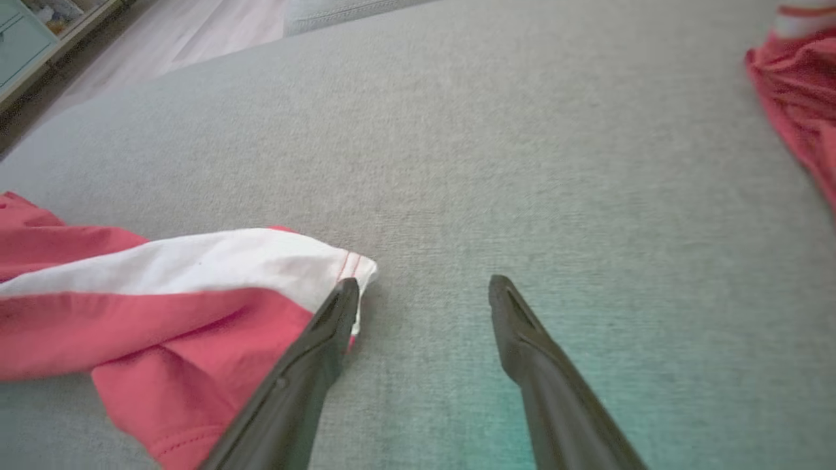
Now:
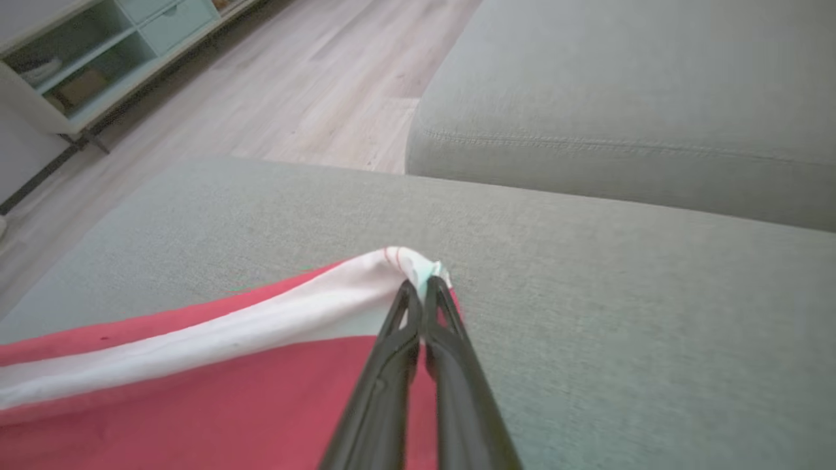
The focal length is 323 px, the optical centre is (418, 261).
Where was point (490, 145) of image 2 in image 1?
[343, 20]
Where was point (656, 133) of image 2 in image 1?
out of view
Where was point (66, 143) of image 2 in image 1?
out of view
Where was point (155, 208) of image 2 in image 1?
[61, 123]
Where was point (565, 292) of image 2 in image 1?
[390, 24]
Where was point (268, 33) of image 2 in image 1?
[118, 49]
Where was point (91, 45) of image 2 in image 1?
out of view
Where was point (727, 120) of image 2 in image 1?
out of view
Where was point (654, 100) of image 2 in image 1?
out of view
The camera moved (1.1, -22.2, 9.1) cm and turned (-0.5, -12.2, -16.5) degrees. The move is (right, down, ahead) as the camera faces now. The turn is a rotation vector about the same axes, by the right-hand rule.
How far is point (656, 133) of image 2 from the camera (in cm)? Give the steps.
Match in image 1: out of view, so can't triangulate
Depth ≈ 29.3 cm
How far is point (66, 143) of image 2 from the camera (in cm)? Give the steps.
Match in image 1: out of view, so can't triangulate
Depth ≈ 156.8 cm
